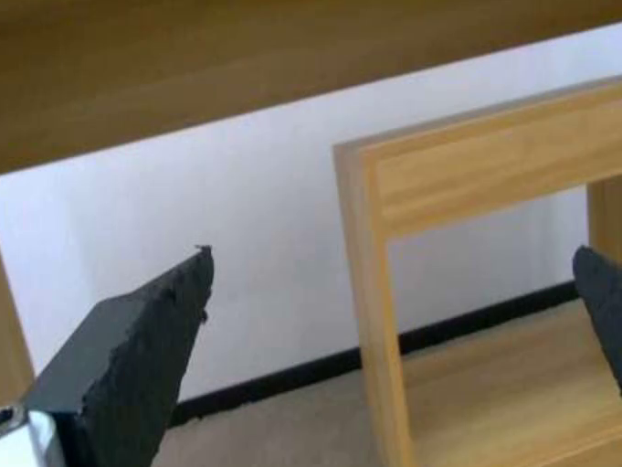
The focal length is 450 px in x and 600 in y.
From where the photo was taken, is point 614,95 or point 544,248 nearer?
point 614,95

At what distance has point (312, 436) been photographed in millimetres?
943

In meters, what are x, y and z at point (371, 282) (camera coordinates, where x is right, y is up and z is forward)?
(0.081, -0.049, 0.577)

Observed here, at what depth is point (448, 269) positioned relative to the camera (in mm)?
1174

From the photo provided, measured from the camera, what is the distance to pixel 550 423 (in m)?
0.64

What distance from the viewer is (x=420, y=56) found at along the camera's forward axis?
0.83m

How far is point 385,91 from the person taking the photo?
1113mm

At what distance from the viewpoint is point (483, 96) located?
111.6 centimetres

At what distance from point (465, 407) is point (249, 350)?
2.019 feet

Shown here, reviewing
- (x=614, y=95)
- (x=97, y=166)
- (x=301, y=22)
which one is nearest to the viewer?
(x=614, y=95)

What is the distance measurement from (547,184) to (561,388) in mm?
322

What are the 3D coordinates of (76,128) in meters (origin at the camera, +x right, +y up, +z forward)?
(-0.409, 0.137, 0.834)

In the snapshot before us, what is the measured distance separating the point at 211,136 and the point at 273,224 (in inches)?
8.57

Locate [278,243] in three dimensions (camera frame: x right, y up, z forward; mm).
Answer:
(-80, -21, 1154)

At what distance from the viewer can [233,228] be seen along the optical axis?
1.15m

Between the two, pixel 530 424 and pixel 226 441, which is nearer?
pixel 530 424

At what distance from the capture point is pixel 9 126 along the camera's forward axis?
2.722 feet

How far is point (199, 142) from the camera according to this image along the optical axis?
1.12 metres

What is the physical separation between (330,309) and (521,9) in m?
0.69

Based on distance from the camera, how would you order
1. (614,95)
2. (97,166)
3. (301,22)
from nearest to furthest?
(614,95)
(301,22)
(97,166)

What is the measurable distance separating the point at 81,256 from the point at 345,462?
755 millimetres

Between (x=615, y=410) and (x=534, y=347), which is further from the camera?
(x=534, y=347)

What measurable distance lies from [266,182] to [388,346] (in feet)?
2.11
